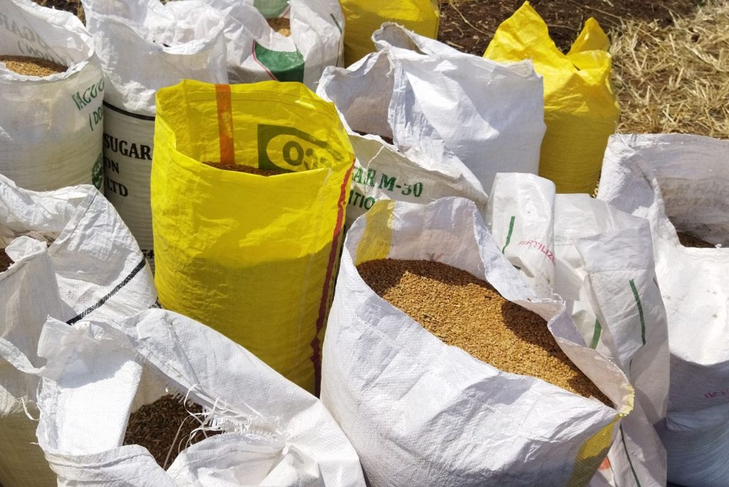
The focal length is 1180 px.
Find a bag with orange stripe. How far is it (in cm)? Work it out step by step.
Pixel: (251, 213)
Edge pixels: (232, 87), (278, 371)
Apparent size = √((278 − 232)² + (371 − 87)²) = 288 px
Actual size ≈ 66.1 cm
Depth = focal length × actual size / apparent size = 1180 × 66.1 / 288 = 270.8 cm
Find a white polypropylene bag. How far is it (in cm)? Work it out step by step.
Pixel: (445, 107)
Edge pixels: (324, 72), (543, 133)
Apparent size = √((543 − 324)² + (133 − 72)²) = 227 px
Actual size ≈ 61.7 cm
Depth = focal length × actual size / apparent size = 1180 × 61.7 / 227 = 320.7 cm
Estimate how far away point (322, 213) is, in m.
2.643
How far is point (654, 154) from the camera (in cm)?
306.0
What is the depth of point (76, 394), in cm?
228.5
